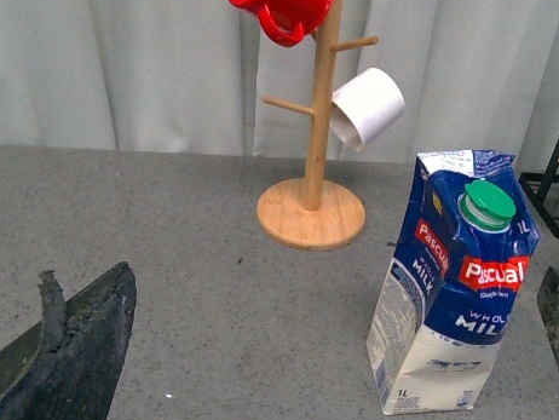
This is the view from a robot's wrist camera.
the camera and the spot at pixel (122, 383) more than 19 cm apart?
yes

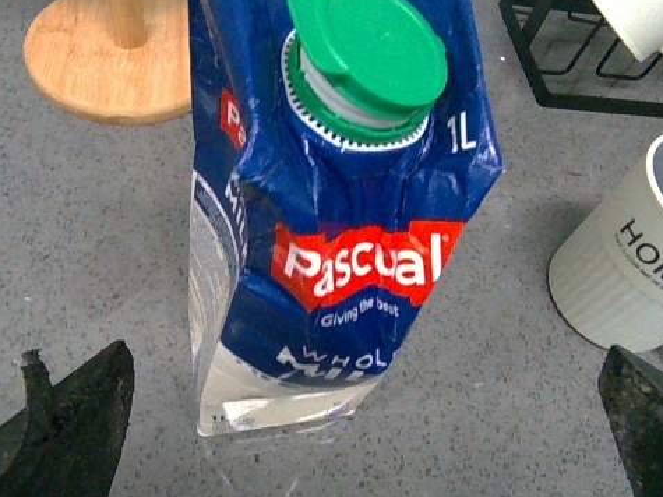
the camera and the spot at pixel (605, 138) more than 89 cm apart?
no

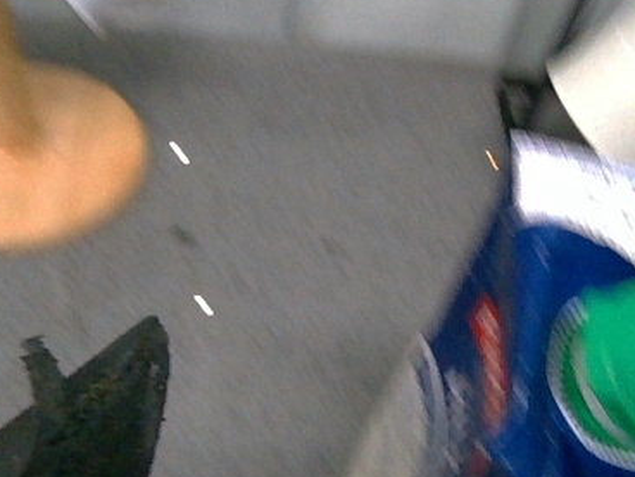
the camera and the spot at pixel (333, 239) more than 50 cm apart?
no

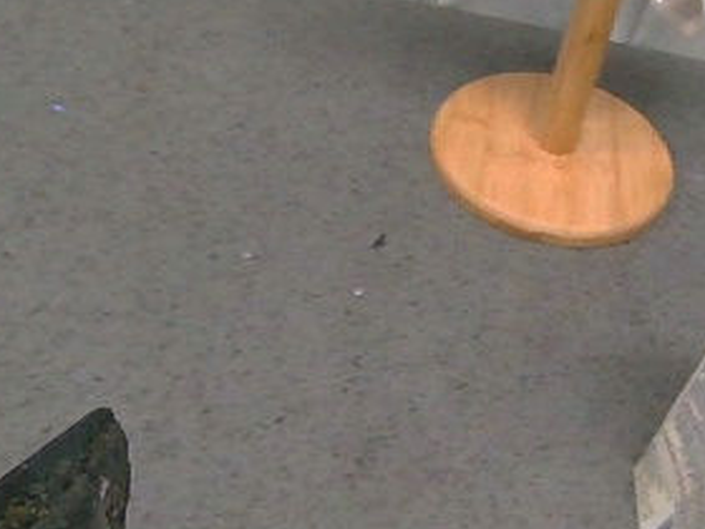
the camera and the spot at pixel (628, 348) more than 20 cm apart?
yes

